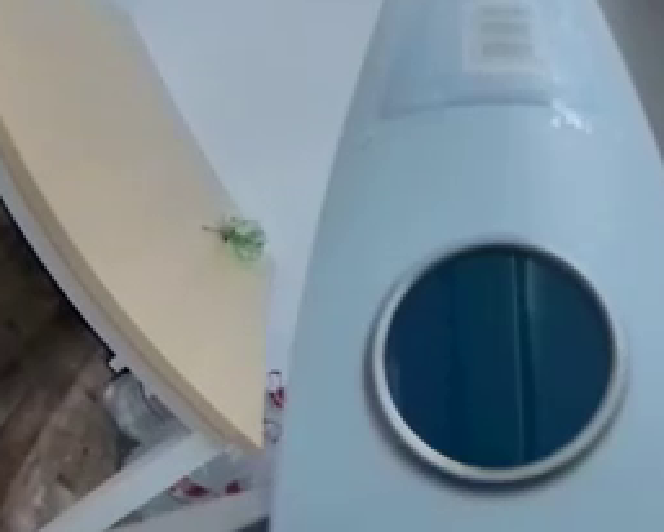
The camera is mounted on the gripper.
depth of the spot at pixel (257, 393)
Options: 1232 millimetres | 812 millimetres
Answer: 812 millimetres
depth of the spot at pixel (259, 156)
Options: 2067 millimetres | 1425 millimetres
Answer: 1425 millimetres
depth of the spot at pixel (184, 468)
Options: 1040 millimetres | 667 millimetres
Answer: 667 millimetres
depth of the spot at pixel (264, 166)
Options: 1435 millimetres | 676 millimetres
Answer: 1435 millimetres
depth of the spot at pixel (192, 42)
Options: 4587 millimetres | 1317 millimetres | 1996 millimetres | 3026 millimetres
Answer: 1317 millimetres
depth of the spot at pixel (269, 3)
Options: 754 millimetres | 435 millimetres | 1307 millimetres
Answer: 1307 millimetres
